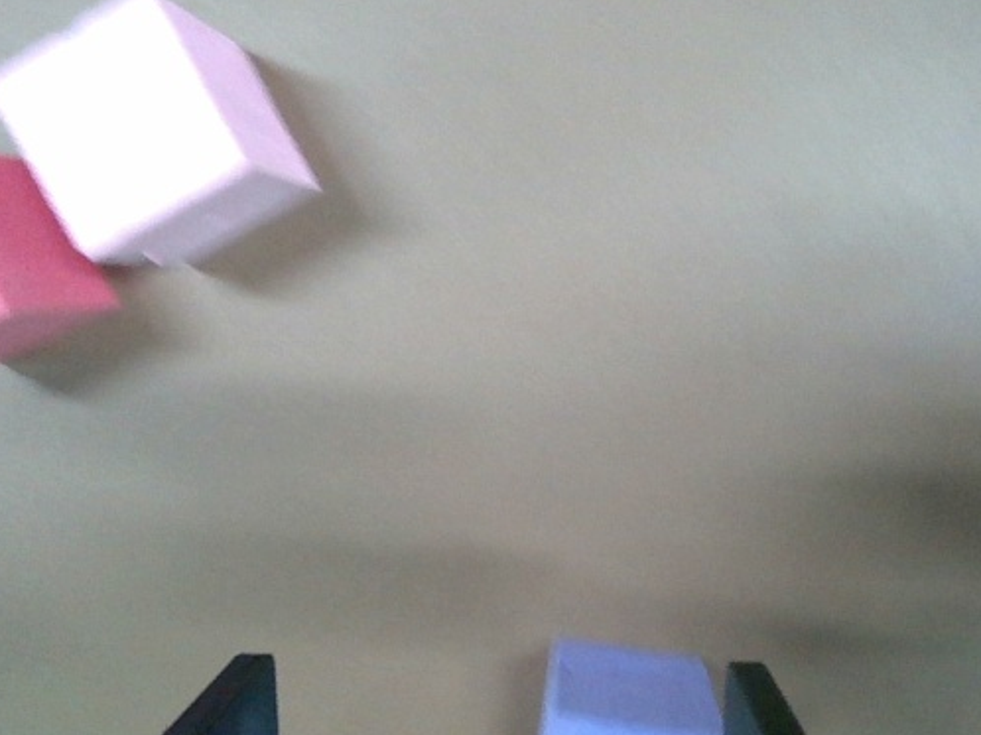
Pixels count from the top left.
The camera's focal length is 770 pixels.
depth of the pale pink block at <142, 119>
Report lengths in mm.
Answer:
Somewhere near 228 mm.
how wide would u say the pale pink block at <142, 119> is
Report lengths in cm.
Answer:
roughly 8.3 cm
